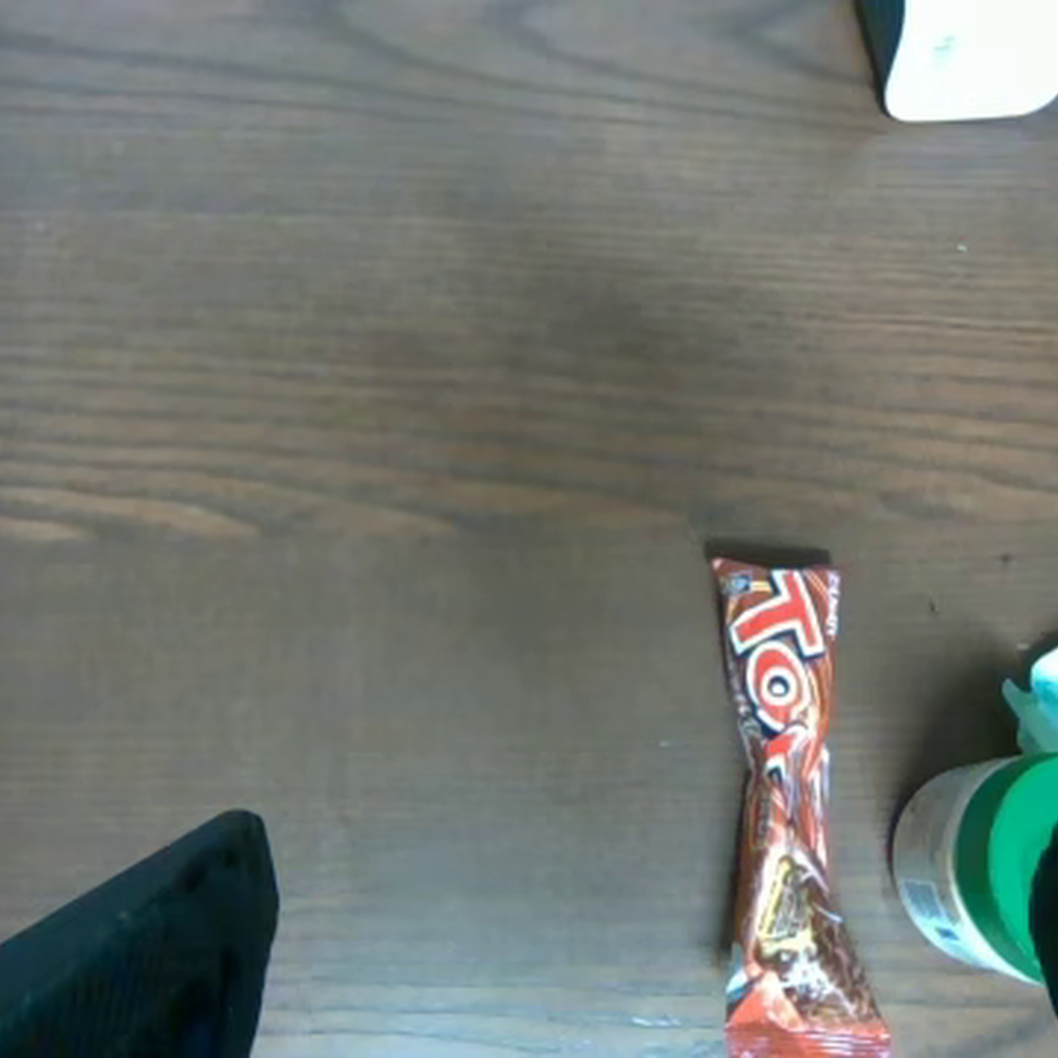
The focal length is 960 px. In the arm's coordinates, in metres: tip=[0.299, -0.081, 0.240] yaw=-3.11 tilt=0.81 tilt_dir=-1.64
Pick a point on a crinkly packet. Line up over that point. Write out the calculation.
Crinkly packet: pixel (800, 1003)
Where the gripper would land: (561, 870)
Error right in the picture: about 0.074 m
Error up in the picture: about -0.038 m
Picture right, in the arm's axes = (cos(yaw), sin(yaw)) = (cos(-3.11), sin(-3.11)) = (-1.000, -0.032)
Picture up, in the arm's axes = (-sin(yaw), cos(yaw)) = (0.032, -1.000)
Move = error right * picture right + error up * picture up = 0.074 * (-1.000, -0.032) + (-0.038) * (0.032, -1.000) = (-0.075, 0.036) m
Goal = tip + move = (0.299, -0.081) + (-0.075, 0.036) = (0.224, -0.045) m
Distance to move = sqrt((-0.075)^2 + 0.036^2) = 0.083 m
Lined up already (within 0.02 m)? 0.083 >= 0.02, so no
